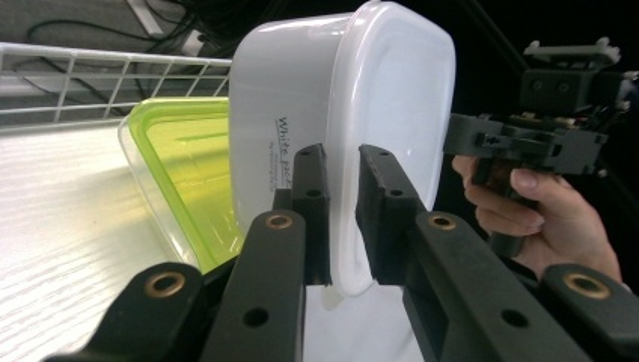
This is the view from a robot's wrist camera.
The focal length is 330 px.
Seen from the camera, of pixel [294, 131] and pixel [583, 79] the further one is pixel [583, 79].
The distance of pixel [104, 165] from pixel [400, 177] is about 17cm.
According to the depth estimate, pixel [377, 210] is 8cm from the camera.
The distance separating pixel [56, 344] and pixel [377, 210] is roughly 15cm.
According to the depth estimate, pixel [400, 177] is 9cm from the camera.
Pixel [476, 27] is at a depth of 92cm.
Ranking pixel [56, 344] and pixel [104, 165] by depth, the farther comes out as pixel [104, 165].
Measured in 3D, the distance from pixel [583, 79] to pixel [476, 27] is 82cm.
